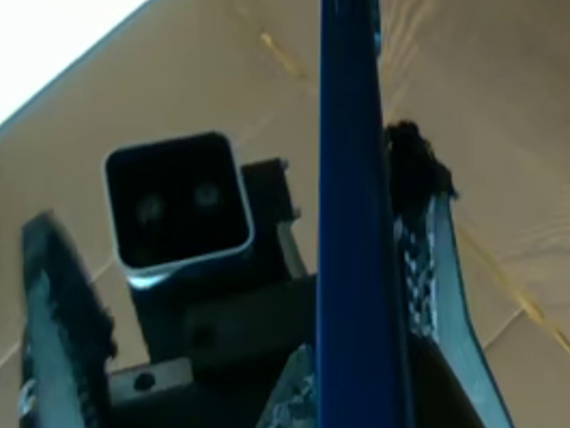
**Question:** What's the range from the camera to the spot at <293, 117>, in centimetres? Answer in a sentence.
**Answer:** The camera depth at the spot at <293, 117> is 86.3 centimetres.

**Question:** Pick the nearer of the spot at <280, 239> and the spot at <177, 104>. Answer in a sentence.
**Answer:** Of the two, the spot at <280, 239> and the spot at <177, 104>, the one nearest the camera is the spot at <280, 239>.

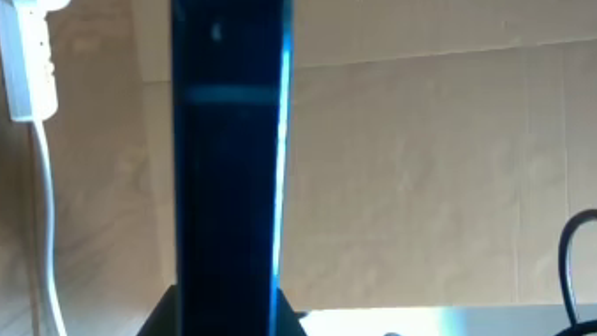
**Question:** What's the range from the camera to the spot at <580, 175>, in centimetres? Answer in a sentence.
**Answer:** The camera depth at the spot at <580, 175> is 92.0 centimetres.

**Question:** Pick the nearer of the spot at <353, 189> and the spot at <236, 226>. Answer in a sentence.
**Answer:** Of the two, the spot at <353, 189> and the spot at <236, 226>, the one nearest the camera is the spot at <236, 226>.

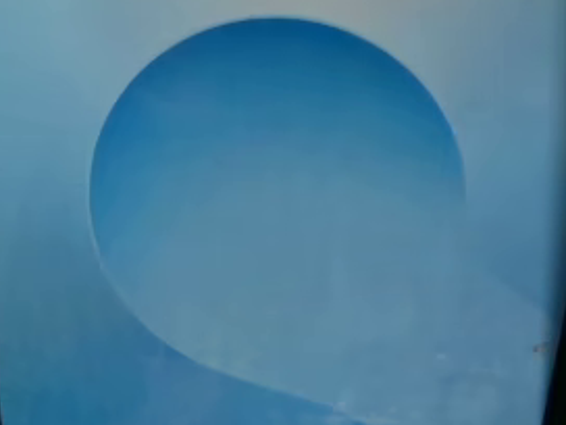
**Question:** What's the range from the camera to the spot at <408, 280>, in centimetres? Answer in a sentence.
**Answer:** The camera depth at the spot at <408, 280> is 8.1 centimetres.

